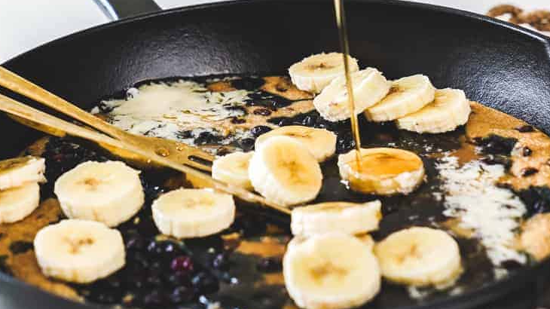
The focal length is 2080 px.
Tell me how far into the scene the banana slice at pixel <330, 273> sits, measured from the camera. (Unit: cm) 75.1 cm.
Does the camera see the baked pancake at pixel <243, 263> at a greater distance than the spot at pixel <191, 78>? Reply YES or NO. NO.
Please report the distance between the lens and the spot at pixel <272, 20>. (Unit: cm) 96.3 cm.
